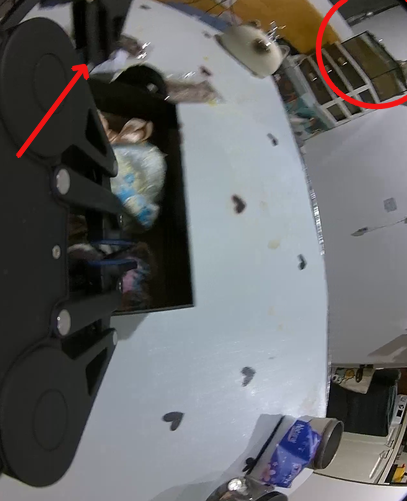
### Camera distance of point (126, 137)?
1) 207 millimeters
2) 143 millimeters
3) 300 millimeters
1

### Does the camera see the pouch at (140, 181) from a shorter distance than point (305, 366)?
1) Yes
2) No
1

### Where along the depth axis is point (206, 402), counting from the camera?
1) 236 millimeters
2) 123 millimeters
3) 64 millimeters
1

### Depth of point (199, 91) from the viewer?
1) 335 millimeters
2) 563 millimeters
1

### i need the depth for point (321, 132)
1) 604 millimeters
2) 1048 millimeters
2

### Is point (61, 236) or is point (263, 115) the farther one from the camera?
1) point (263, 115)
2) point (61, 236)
1

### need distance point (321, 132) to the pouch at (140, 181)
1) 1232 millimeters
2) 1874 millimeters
1

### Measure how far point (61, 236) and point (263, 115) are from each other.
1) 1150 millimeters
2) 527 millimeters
2

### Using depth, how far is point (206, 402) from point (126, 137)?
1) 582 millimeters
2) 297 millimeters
2

